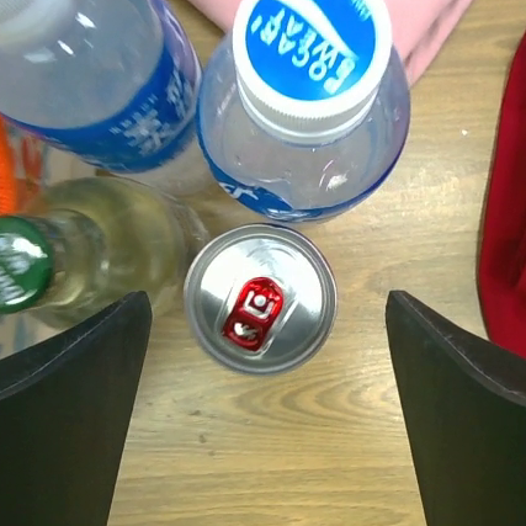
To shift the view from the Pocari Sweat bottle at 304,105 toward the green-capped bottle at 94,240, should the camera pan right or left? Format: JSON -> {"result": "left"}
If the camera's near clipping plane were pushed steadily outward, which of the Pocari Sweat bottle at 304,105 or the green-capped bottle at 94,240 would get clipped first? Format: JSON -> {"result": "the Pocari Sweat bottle"}
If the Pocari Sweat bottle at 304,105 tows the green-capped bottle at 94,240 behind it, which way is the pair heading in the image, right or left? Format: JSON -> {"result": "right"}
